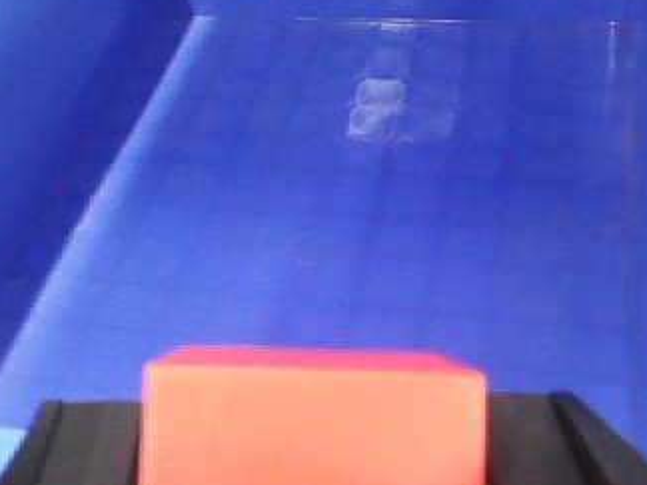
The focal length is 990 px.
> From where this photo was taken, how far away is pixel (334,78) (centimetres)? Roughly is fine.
approx. 61 cm
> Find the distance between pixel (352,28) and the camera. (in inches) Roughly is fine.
approx. 26 in
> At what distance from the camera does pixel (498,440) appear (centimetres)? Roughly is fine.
approx. 10 cm
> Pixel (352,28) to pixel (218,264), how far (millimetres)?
approx. 223 mm
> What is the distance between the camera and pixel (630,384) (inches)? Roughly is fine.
approx. 17 in
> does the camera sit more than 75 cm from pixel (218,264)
no
